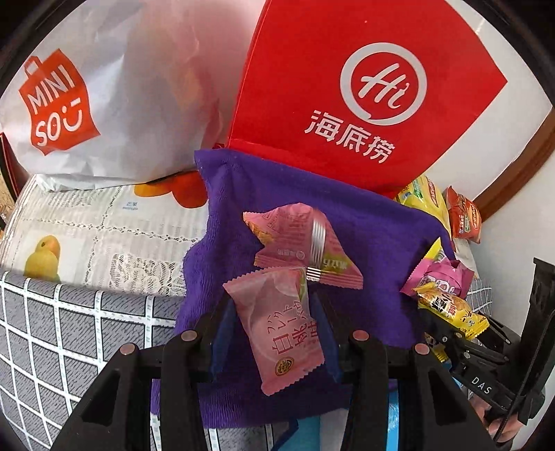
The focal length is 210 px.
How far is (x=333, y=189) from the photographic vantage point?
222 mm

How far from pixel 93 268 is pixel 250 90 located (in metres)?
0.196

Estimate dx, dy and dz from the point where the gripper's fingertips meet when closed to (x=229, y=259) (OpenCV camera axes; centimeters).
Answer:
(-3.2, -2.1, 2.2)

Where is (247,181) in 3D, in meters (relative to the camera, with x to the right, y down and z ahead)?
(-0.024, -0.055, 0.194)

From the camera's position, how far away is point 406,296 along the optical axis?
215 millimetres

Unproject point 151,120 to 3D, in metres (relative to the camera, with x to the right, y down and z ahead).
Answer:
(-0.095, -0.093, 0.125)

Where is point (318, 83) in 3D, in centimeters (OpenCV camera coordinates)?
(3.6, -12.5, 13.4)

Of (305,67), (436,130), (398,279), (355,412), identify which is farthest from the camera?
(398,279)

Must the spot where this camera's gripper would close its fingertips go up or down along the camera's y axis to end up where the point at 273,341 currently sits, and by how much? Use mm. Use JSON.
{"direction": "down", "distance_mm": 24}

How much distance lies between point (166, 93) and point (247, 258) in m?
0.147

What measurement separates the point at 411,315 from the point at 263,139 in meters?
0.255

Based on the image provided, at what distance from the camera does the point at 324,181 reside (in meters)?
0.216

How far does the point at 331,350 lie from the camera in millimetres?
76

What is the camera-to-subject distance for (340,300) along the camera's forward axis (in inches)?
7.35

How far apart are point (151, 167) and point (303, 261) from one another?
6.37 inches

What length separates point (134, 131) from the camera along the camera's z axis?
0.402ft

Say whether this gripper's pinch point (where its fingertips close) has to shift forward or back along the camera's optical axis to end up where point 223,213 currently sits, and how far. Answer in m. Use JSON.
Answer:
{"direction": "forward", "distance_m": 0.030}

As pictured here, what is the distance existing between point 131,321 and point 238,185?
145 millimetres

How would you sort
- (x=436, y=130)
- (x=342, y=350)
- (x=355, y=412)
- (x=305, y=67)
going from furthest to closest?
(x=436, y=130) > (x=305, y=67) > (x=342, y=350) > (x=355, y=412)

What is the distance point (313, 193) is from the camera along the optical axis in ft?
0.728

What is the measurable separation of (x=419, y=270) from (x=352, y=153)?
162 millimetres

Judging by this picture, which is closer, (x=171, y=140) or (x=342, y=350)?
(x=342, y=350)

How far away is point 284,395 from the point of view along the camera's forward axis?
0.112 meters

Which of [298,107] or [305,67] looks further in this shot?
[298,107]

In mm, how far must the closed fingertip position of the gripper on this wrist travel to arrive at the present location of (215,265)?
43

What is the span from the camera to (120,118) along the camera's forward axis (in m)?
0.104

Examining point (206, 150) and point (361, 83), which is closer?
point (361, 83)
